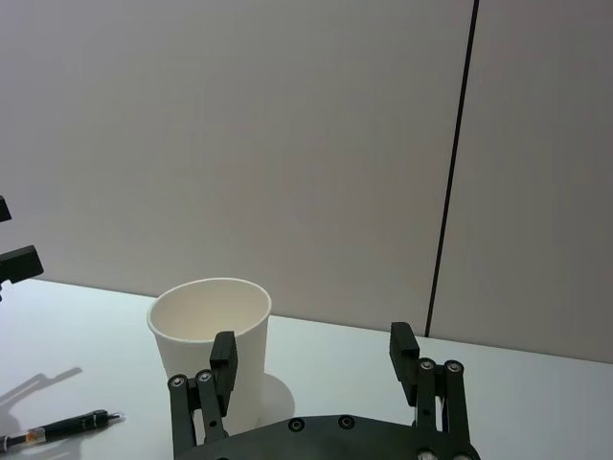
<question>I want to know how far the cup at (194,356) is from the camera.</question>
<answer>24.3 centimeters</answer>
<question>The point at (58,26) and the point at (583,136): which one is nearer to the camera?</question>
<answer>the point at (583,136)</answer>
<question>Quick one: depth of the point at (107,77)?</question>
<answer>42.0 centimeters</answer>
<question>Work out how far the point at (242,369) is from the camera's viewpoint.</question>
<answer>26.4 centimeters</answer>
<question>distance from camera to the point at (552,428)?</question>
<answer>32.0 centimeters</answer>
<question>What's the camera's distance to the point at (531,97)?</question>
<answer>32.9 centimeters</answer>
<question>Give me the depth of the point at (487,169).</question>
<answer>35.7 centimeters</answer>
